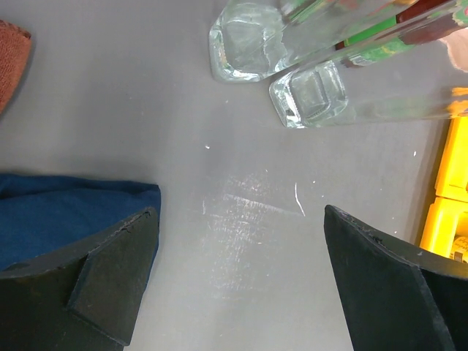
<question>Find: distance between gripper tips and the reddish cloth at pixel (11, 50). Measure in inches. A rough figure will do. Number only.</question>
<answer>8</answer>
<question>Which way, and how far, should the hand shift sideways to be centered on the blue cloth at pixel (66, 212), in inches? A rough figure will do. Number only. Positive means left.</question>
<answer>5</answer>
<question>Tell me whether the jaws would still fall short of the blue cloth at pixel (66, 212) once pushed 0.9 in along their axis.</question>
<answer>Yes.</answer>
